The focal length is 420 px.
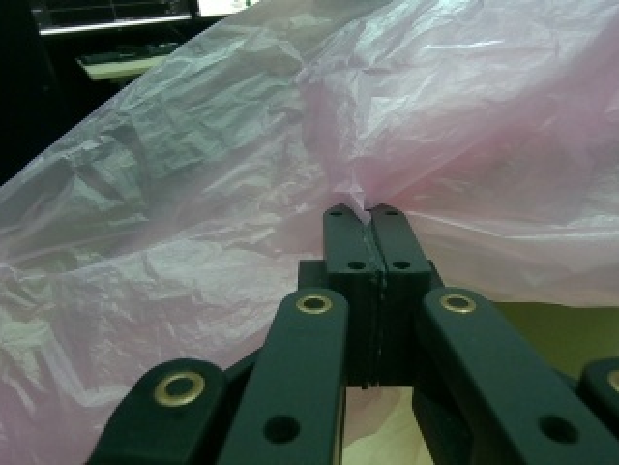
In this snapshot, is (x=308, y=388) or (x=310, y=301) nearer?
(x=308, y=388)

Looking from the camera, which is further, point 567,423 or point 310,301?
point 310,301

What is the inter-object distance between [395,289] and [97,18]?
190.6 centimetres

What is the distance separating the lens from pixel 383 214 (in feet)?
0.391

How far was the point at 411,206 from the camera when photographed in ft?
0.441

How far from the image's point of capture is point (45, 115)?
1.419 m

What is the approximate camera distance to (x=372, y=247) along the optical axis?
3.84 inches

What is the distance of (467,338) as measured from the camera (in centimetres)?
6.5

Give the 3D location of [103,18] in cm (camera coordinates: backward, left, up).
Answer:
(-161.4, 77.9, 81.1)

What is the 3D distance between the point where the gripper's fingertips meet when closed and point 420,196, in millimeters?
36

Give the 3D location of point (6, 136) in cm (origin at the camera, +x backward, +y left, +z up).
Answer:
(-148.9, 104.7, 33.2)

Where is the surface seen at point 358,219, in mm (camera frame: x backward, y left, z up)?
(-119, -14, 4)

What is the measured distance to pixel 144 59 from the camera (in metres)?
1.511

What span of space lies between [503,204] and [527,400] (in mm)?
94

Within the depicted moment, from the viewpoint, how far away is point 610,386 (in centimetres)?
5.5

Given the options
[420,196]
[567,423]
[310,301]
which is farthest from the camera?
[420,196]

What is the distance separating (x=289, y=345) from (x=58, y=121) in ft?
5.362

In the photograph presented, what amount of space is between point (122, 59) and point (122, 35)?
21.9cm

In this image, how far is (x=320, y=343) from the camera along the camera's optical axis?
0.217 feet

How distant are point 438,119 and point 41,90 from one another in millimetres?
1593

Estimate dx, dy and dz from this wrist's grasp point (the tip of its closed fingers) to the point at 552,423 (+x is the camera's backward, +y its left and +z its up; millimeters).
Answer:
(63, -15, -16)

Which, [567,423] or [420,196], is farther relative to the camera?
[420,196]

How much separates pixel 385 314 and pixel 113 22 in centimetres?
191.2

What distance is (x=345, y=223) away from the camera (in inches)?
4.50

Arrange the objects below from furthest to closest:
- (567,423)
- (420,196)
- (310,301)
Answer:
(420,196)
(310,301)
(567,423)
